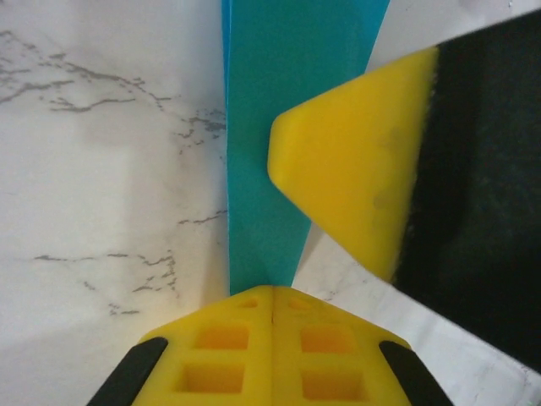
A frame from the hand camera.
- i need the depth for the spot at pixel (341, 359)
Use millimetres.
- about 57 mm
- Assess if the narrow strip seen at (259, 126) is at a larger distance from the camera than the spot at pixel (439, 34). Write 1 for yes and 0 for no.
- 0
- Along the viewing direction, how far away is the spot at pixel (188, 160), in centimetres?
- about 7.6 cm
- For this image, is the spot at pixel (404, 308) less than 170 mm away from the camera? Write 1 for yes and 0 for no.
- 1
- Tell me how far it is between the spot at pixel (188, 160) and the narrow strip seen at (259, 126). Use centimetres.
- about 1.9 cm
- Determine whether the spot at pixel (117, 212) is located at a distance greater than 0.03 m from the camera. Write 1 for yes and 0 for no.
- 1
